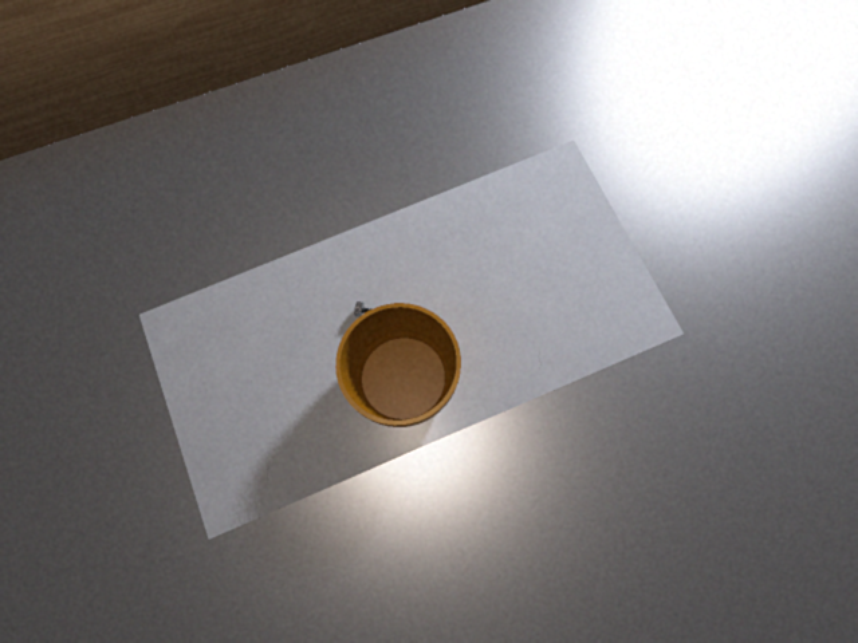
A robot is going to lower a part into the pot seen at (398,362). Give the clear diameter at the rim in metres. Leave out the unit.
0.130
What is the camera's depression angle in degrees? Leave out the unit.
72
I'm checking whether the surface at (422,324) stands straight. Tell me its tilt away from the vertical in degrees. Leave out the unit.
11
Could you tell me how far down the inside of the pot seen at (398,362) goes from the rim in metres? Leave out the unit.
0.075
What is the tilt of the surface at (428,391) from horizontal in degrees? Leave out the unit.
0
